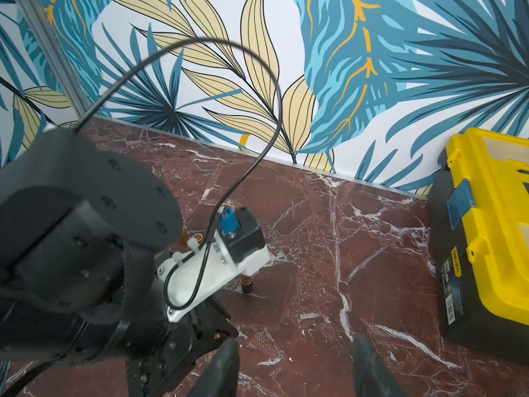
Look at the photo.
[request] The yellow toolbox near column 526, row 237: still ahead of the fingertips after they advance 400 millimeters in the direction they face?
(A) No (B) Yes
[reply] A
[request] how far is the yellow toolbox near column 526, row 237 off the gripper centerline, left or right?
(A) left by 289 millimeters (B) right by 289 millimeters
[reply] B
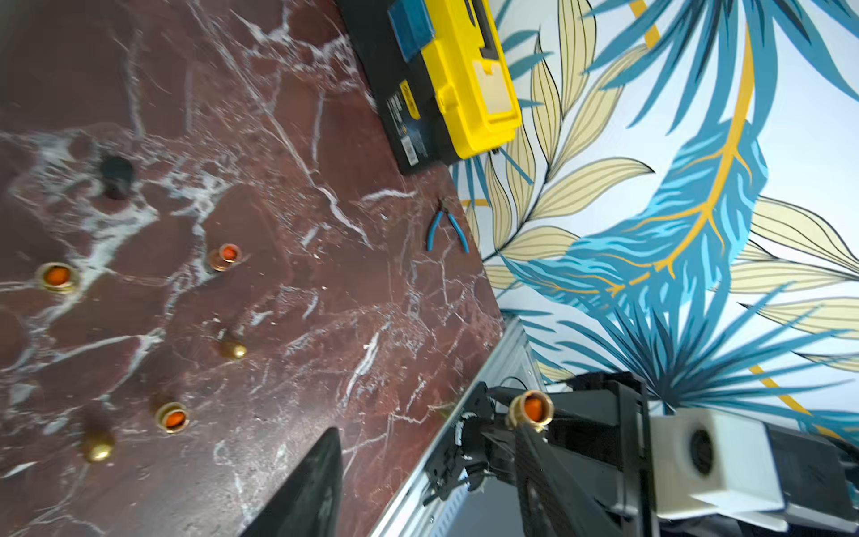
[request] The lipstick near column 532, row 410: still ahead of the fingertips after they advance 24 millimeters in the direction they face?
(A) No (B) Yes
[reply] B
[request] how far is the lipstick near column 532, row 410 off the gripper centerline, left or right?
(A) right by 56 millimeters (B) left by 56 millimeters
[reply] A
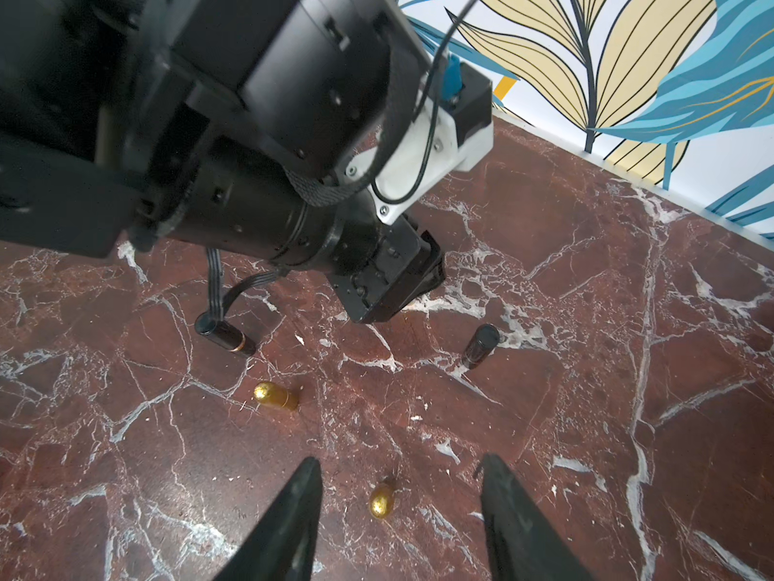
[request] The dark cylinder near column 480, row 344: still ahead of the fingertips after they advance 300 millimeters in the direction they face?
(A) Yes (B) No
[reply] B
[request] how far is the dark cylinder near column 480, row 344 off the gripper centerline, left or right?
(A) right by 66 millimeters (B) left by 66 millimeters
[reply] A
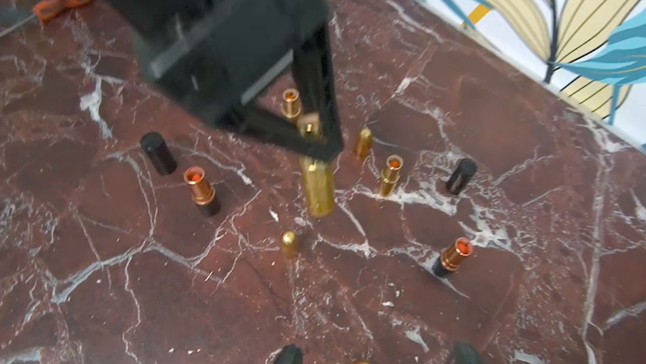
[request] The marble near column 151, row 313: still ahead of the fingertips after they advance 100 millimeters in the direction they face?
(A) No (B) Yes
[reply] B
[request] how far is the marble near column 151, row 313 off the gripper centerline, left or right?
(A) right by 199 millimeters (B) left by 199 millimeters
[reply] B
